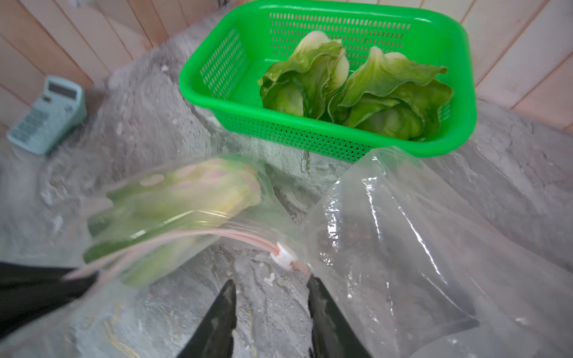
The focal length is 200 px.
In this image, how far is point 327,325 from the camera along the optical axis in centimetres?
6.3

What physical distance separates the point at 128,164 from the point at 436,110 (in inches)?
18.01

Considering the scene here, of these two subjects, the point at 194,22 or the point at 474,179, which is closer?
the point at 474,179

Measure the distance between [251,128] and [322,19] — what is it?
0.233 m

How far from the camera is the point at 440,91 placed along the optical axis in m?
0.215

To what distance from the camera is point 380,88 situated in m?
0.229

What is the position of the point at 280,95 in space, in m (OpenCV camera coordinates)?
(0.008, -0.112, 0.297)

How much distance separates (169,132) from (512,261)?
1.726 feet

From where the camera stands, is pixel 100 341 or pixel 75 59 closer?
pixel 100 341

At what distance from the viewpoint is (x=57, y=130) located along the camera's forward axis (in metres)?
0.384

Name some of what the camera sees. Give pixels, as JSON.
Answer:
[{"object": "zip-top bag", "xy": [387, 232]}, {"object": "white slider", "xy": [283, 254]}]

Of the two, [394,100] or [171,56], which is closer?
[394,100]

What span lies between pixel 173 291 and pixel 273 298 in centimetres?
12.7

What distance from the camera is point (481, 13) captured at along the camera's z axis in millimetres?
312

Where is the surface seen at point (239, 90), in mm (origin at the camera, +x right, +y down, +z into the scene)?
(-73, -163, 408)

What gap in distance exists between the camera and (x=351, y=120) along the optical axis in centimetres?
26.3

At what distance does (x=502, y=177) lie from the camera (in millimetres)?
279

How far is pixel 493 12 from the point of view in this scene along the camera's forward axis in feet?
0.995
